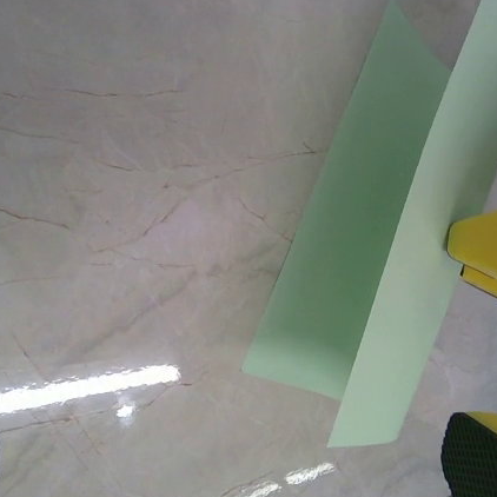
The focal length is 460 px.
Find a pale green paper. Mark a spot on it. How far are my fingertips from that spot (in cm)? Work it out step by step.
Where the fingertips would meet: at (217, 436), depth ≈ 9.3 cm
Pale green paper: at (305, 345), depth ≈ 22.9 cm
Forward = object depth - fingertip depth = 22.9 - 9.3 = 13.6 cm
Right of the fingertips ≈ 4.5 cm
Down from the fingertips ≈ 0.6 cm
Distance = sqrt(forward^2 + right^2 + down^2) = sqrt(13.6^2 + 4.5^2 + 0.6^2) = 14.3 cm
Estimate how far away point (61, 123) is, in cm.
14.0
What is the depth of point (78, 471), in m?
0.168
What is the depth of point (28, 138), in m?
0.136
